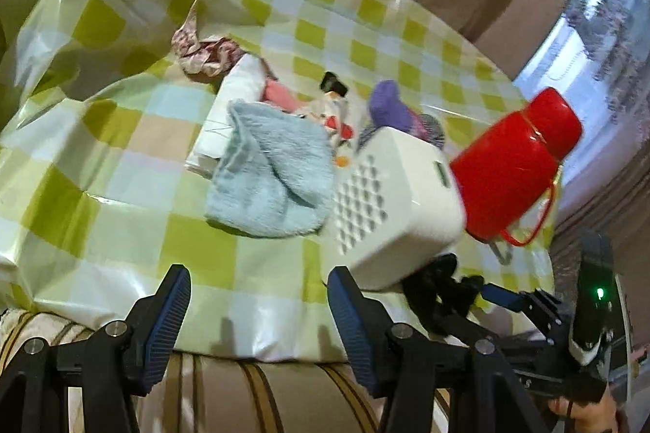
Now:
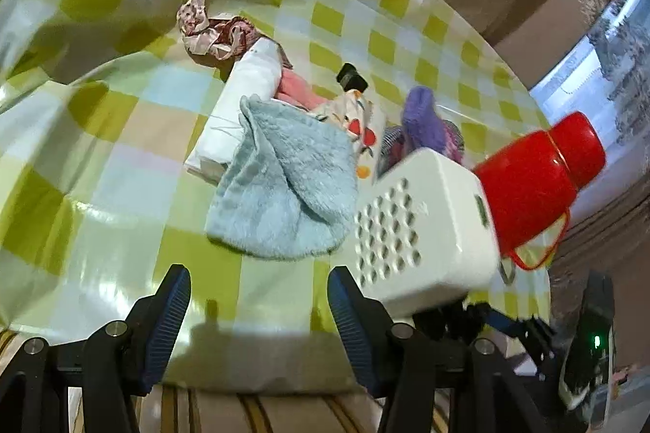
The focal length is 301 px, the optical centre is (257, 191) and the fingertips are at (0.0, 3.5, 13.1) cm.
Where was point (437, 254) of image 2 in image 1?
[398, 210]
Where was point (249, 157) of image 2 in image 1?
[236, 149]
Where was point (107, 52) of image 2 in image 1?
[113, 75]
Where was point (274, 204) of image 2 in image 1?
[262, 189]
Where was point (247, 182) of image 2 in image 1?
[236, 170]
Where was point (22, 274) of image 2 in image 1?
[46, 255]
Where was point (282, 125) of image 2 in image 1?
[264, 122]
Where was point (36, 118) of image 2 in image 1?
[56, 128]
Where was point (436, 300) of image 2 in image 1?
[414, 259]
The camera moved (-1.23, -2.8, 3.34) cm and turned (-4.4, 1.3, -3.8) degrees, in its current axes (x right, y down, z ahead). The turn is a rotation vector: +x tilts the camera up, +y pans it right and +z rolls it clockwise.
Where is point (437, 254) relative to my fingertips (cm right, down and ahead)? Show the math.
Match in image 1: (398, 210)
Lens distortion: too large to triangulate
Depth ~ 12.9 cm
Right of the camera ~ 9.1 cm
Down from the camera ~ 3.2 cm
Offset = (right, down, depth) - fingertips = (9.1, 3.2, 12.9) - (0.0, 3.5, 13.1) = (9.1, -0.3, -0.2) cm
Between the fingers? no
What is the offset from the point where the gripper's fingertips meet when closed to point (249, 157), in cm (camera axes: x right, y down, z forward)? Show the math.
Match in image 1: (236, 149)
Lens distortion: small
Corrected for the turn = (236, 149) rotated by (4.4, -1.3, 3.8) degrees = (232, 123)
Disparity in y = 123 - 157 = -34 px
Pixels from centre = 123 - 191 = -68 px
Depth = (focal length * move down - pixels from centre * move ahead) / disparity = (301 * (-2.8) - (-68) * 3.34) / (-34) = (-842.8 - (-227.12)) / (-34) = -615.68 / (-34) = 18.1 cm
Right of the camera = (x - centre x) * depth / focal length = (249 - 257) * 18.1 / 301 = -0.5 cm
Down from the camera = (y - centre y) * depth / focal length = (157 - 191) * 18.1 / 301 = -2.0 cm
Offset = (right, down, depth) - fingertips = (-0.5, -2.0, 18.1) - (0.0, 3.5, 13.1) = (-0.5, -5.5, 5.0) cm
Between the fingers? no
